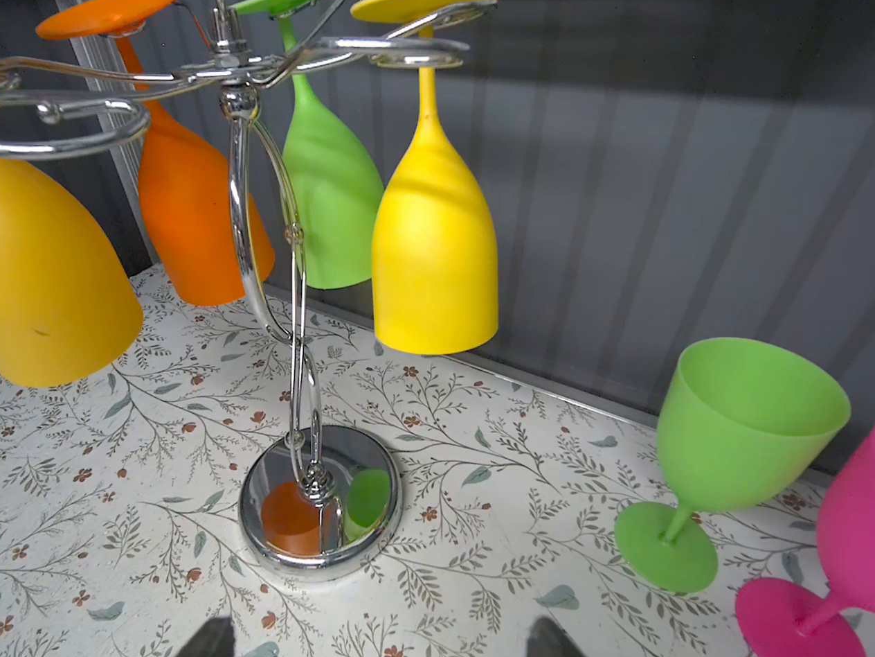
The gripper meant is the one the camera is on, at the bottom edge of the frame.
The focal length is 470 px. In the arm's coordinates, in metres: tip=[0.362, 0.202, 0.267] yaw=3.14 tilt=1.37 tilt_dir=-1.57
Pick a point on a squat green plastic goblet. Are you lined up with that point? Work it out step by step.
Squat green plastic goblet: pixel (789, 414)
Where the gripper would land if lowered vertically: below the picture
Offset right in the picture: about 0.261 m
Offset up in the picture: about 0.170 m
Picture right, in the arm's axes = (cos(yaw), sin(yaw)) = (cos(3.14), sin(3.14)) = (-1.000, 0.002)
Picture up, in the arm's axes = (-sin(yaw), cos(yaw)) = (-0.002, -1.000)
Move = offset right * picture right + offset up * picture up = 0.261 * (-1.000, 0.002) + 0.170 * (-0.002, -1.000) = (-0.261, -0.169) m
New position = tip + move = (0.362, 0.202) + (-0.261, -0.169) = (0.101, 0.033) m
Length of the move = sqrt((-0.261)^2 + (-0.169)^2) = 0.311 m
Lined up (within 0.02 m)? 0.311 >= 0.02, so no
